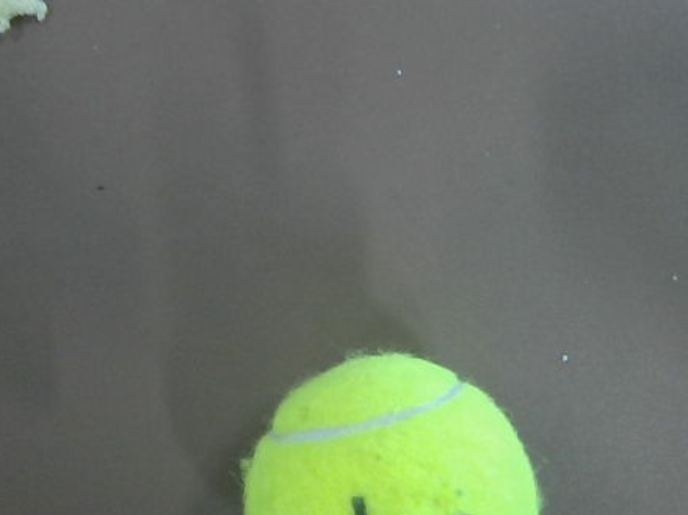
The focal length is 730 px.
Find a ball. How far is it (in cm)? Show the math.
Location: (383, 453)
Endpoints: (254, 450), (524, 450)
Span in the image = 524 - 254 = 270 px
True span ~ 6.0 cm
Distance from the camera = focal length * true span / span in the image = 730 * 6.0 / 270 = 16.2 cm
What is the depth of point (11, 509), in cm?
19.9
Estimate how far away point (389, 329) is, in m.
0.207
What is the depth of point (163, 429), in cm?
20.2
